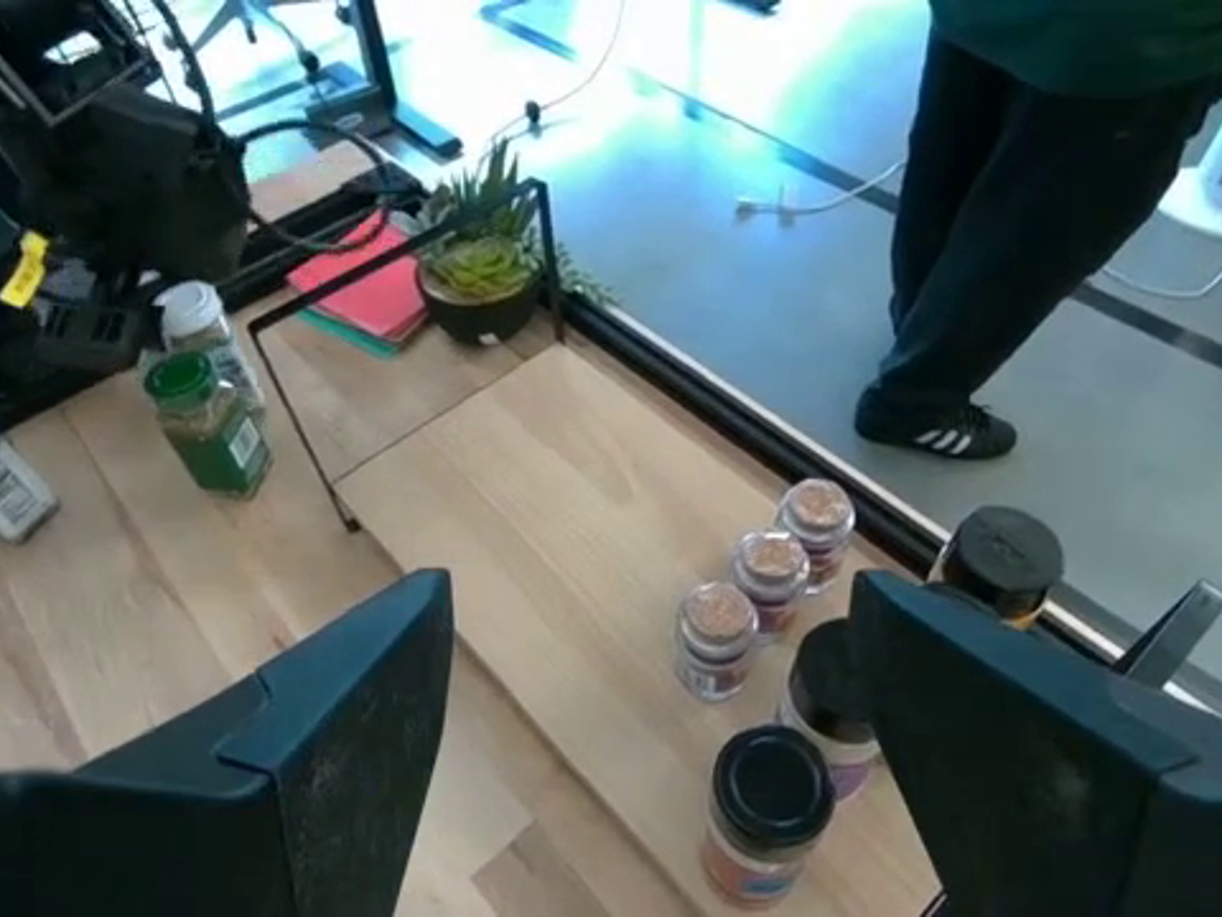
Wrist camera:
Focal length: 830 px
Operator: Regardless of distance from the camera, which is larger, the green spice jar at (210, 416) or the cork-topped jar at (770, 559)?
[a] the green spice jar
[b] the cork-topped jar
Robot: [a] the green spice jar
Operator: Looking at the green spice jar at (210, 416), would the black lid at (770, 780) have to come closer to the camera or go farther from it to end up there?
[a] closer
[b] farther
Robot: [b] farther
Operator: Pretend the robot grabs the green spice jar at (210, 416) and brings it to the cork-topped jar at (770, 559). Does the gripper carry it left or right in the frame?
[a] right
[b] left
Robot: [a] right
